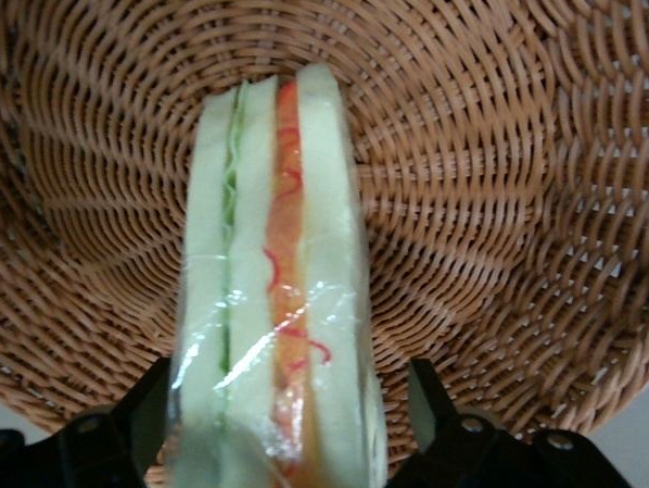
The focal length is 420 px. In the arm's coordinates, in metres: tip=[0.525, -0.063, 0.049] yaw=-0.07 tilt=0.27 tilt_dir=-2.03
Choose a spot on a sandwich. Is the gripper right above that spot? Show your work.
Sandwich: pixel (272, 292)
Going straight down, the gripper lands at: (309, 317)
Offset right in the image ≈ 0.001 m
Offset up in the image ≈ 0.054 m
Image right, in the arm's axes = (cos(yaw), sin(yaw)) = (cos(-0.07), sin(-0.07)) = (0.998, -0.070)
Image up, in the arm's axes = (-sin(yaw), cos(yaw)) = (0.070, 0.998)
Move = offset right · image right + offset up · image up = 0.001 · (0.998, -0.070) + 0.054 · (0.070, 0.998) = (0.005, 0.054) m
Goal = tip + move = (0.525, -0.063) + (0.005, 0.054) = (0.530, -0.009) m
Distance to move = √(0.005² + 0.054²) = 0.054 m
Lined up (within 0.02 m)? 0.054 ≥ 0.02, so no
